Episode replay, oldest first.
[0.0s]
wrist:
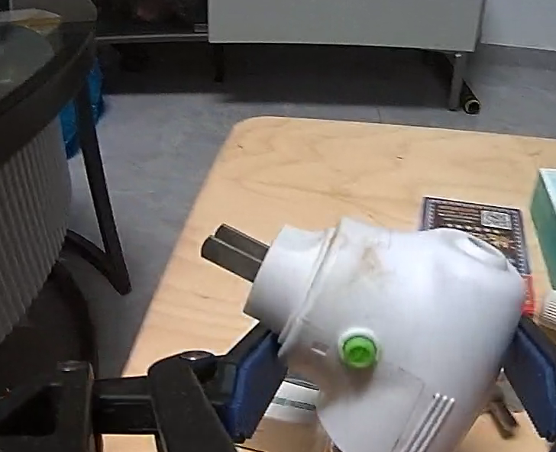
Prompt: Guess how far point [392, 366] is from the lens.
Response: 12.2 centimeters

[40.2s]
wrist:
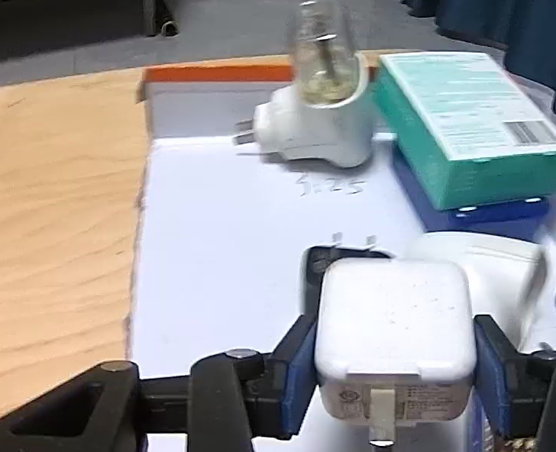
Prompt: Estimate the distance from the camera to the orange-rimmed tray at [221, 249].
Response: 28.6 centimeters

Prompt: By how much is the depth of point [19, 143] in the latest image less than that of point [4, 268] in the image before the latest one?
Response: 10.8 centimeters

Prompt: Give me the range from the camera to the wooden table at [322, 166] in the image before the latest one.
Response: 39.3 centimeters

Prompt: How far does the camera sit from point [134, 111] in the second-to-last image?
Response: 137.2 centimeters

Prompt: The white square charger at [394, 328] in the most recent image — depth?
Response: 13.7 centimeters

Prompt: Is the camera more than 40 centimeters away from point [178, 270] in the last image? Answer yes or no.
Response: no

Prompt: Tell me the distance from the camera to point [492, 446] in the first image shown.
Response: 20.9 centimeters

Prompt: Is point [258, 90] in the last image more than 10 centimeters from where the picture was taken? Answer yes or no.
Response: yes

